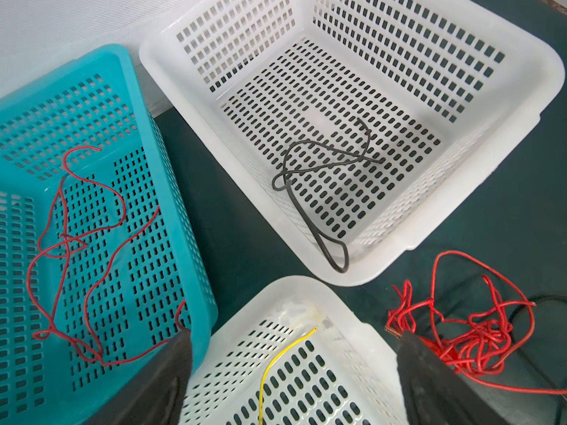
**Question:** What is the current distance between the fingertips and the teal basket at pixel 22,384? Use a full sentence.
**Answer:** The teal basket at pixel 22,384 lies roughly 33.8 centimeters from the fingertips.

